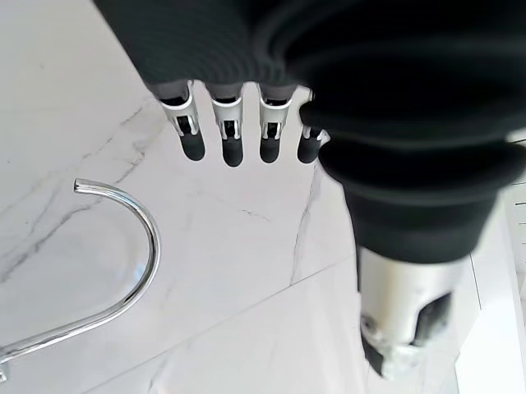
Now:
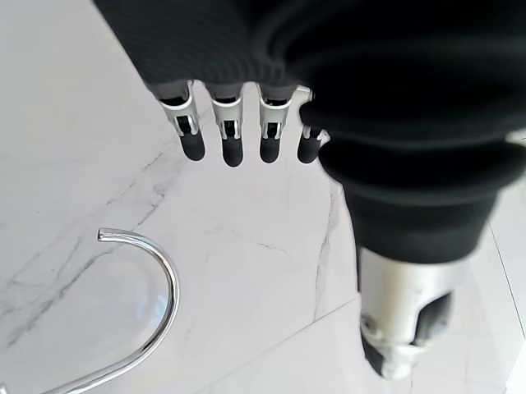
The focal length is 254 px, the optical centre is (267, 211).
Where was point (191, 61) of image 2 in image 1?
on the gripper
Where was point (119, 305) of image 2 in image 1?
[98, 262]
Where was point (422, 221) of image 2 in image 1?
on the gripper
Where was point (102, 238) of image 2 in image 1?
[78, 189]
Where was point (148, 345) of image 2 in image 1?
[130, 297]
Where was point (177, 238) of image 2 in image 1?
[158, 199]
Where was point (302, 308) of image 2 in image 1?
[280, 273]
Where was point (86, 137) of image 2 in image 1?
[59, 85]
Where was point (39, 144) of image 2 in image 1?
[8, 89]
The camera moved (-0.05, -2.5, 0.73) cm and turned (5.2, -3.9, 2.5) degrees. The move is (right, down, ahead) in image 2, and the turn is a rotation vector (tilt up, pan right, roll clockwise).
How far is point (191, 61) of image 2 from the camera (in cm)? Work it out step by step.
Match in image 1: it moves with the camera, so can't triangulate
Estimated depth ≈ 7.0 cm
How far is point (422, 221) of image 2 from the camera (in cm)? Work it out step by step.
Match in image 1: it moves with the camera, so can't triangulate
Estimated depth ≈ 5.6 cm
